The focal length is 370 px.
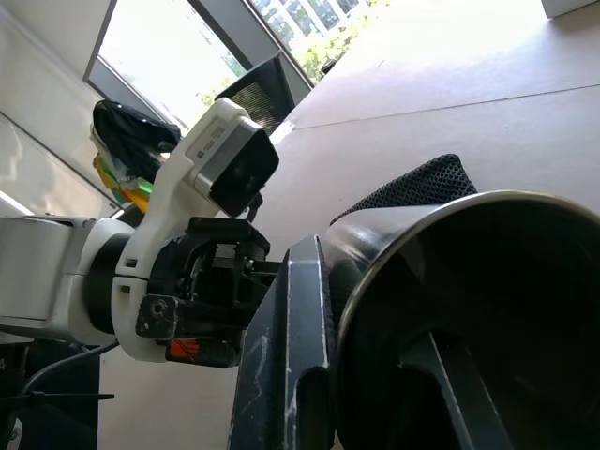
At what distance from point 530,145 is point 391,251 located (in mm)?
197

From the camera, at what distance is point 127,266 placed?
155mm

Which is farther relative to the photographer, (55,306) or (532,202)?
(55,306)

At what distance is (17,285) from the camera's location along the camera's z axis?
15.7cm

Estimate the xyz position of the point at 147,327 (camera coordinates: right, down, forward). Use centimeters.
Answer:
(-5.3, 3.7, 13.4)

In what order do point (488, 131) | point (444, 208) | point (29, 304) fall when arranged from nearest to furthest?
point (444, 208) → point (29, 304) → point (488, 131)

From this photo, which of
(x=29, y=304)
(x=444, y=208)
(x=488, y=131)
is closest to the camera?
(x=444, y=208)

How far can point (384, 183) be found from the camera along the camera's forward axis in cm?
28.5

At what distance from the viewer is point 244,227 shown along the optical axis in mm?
153

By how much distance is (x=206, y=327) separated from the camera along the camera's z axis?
145 mm

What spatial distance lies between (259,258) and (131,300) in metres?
0.056

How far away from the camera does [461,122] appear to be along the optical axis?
0.271 meters

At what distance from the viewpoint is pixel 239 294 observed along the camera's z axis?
15.3 centimetres

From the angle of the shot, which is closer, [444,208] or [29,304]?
[444,208]

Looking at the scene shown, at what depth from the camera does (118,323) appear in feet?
0.492

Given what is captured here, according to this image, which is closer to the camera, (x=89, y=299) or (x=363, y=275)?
(x=363, y=275)

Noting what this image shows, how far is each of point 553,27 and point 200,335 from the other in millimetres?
323

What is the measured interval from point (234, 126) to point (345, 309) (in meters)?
0.122

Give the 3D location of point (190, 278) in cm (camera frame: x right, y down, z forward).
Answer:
(-4.1, 2.2, 14.8)

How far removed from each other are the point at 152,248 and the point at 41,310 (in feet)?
0.172

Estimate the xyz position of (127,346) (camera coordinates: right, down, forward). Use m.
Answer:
(-0.068, 0.050, 0.152)

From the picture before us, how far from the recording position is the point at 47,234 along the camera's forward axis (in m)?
0.160

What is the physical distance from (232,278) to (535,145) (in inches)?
7.18
